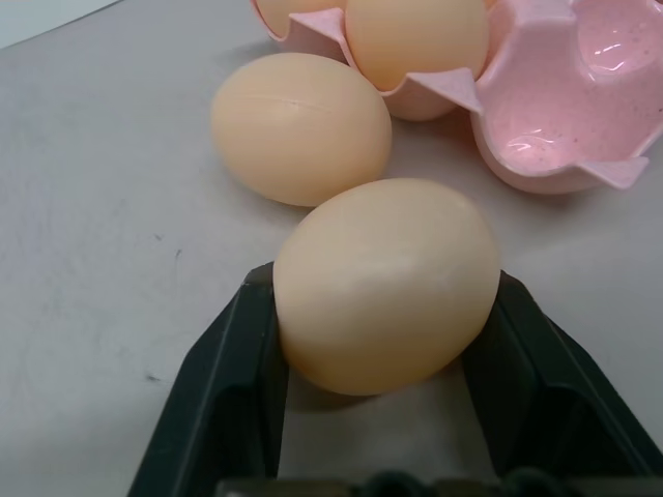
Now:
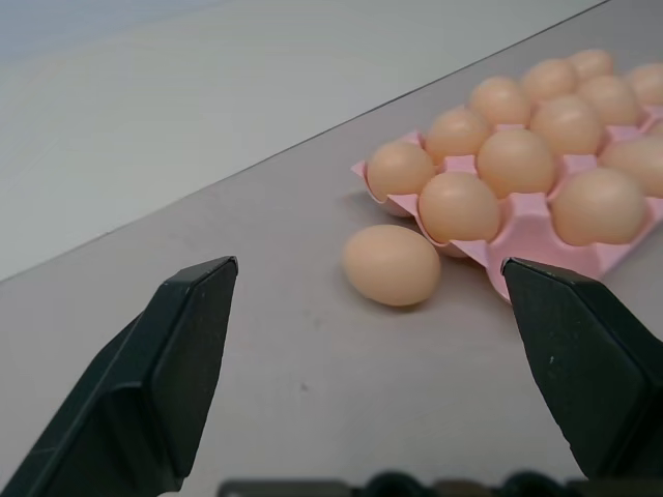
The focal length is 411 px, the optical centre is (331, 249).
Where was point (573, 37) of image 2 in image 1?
out of view
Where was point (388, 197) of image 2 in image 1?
[292, 18]
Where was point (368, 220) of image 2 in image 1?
hidden
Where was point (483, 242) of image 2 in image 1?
[467, 72]
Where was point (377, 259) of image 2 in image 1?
[269, 113]
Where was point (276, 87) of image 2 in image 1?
out of view
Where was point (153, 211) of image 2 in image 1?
out of view
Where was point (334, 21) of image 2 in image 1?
out of view
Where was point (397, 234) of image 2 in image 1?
[304, 61]
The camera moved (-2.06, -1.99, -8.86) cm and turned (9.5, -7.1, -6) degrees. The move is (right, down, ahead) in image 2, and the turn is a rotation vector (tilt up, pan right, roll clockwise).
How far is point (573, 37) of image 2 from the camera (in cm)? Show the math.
In image 1: out of view, so can't triangulate
Estimated depth ≈ 42.0 cm
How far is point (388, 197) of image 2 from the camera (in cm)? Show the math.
In image 1: (292, 18)
Lens distortion: small
With the camera's turn undone = (292, 18) rotated by (-9.5, 7.1, 6) degrees = (363, 101)
Parallax in y = 101 − 197 = -96 px
Pixels from centre = 101 − 249 = -148 px
Depth = (focal length × move down − pixels from centre × move ahead) / parallax = (411 × (-1.99) − (-148) × (-8.86)) / (-96) = (-817.89 − 1311.28) / (-96) = -2129.17 / (-96) = 22.2 cm
